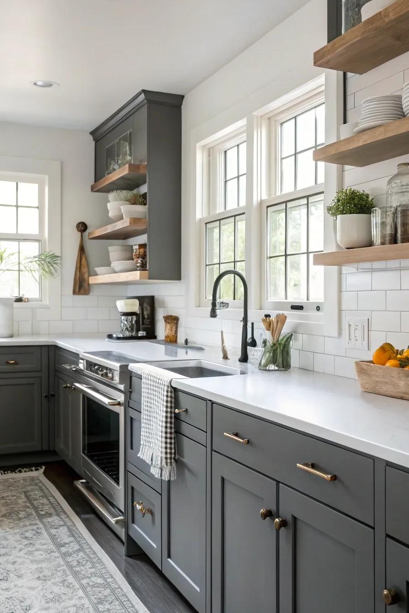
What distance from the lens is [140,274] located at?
13.6 feet

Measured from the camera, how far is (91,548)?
2.98 metres

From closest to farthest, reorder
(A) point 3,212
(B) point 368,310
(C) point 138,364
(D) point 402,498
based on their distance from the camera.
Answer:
(D) point 402,498 < (B) point 368,310 < (C) point 138,364 < (A) point 3,212

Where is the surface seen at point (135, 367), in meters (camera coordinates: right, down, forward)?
(-0.34, 0.30, 2.86)

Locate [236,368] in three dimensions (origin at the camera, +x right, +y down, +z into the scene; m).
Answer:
(0.15, 0.30, 2.85)

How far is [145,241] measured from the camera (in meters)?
4.85

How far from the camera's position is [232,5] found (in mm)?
2873

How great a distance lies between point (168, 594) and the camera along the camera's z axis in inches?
99.2

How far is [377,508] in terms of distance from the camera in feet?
4.41

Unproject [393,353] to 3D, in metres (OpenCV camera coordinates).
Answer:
(0.66, 0.17, 2.06)

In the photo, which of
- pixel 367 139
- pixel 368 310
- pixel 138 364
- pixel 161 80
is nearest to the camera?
pixel 367 139

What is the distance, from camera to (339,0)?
2.40 metres

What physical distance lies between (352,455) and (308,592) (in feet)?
1.50

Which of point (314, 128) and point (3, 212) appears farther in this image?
point (3, 212)

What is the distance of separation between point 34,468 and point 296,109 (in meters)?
3.15

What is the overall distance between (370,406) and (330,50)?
1.35 meters

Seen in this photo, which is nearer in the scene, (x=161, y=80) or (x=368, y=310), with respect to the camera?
(x=368, y=310)

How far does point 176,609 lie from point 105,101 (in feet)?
11.3

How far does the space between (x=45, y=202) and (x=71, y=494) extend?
2.56 meters

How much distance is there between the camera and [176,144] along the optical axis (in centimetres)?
425

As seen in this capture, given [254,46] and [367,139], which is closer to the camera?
[367,139]

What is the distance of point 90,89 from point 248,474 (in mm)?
3188

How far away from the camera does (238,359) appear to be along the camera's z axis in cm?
313
